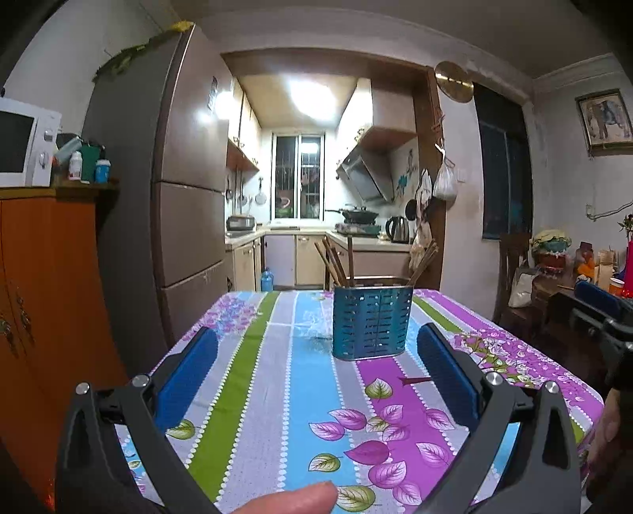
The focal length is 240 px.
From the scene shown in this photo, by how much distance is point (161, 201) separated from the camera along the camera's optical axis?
2.092ft

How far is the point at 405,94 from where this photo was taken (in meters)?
1.48

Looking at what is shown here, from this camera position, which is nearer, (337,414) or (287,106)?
(337,414)

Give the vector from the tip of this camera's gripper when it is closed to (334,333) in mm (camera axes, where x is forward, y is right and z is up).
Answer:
(302, 31, -98)

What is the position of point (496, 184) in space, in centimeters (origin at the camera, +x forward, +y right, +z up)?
(145.1, 140.5, 60.9)

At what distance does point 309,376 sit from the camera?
0.37 metres

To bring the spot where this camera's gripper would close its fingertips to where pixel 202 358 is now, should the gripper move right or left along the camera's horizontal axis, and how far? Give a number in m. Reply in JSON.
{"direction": "left", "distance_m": 0.053}

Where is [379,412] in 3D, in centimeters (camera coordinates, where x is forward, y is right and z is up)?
(27.8, 8.5, -20.7)

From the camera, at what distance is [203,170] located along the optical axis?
889 mm

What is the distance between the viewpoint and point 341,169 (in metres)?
3.02

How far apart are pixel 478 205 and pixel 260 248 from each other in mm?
2298

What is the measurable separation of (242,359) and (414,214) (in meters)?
1.44

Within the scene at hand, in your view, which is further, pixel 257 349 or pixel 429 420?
pixel 257 349

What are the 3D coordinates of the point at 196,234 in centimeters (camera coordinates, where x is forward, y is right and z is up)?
(88.8, -48.4, 10.9)

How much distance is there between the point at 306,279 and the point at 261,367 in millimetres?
2804

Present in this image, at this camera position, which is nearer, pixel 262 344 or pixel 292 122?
pixel 262 344

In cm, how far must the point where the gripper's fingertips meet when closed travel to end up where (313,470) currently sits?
19.7

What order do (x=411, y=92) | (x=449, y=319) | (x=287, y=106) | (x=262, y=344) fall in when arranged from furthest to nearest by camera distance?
(x=287, y=106) > (x=411, y=92) > (x=449, y=319) > (x=262, y=344)

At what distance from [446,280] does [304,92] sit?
2.27m

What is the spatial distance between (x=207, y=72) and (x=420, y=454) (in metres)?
1.30

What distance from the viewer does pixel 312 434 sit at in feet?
0.80

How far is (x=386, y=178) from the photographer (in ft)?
7.20

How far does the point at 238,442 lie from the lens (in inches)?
8.65

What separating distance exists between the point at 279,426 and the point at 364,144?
222.3 centimetres

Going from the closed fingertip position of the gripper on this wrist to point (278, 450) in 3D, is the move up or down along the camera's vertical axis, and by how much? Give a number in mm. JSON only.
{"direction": "down", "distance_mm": 183}

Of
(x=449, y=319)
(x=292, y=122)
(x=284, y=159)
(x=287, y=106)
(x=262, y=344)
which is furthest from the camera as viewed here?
(x=284, y=159)

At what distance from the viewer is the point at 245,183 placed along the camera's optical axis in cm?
328.9
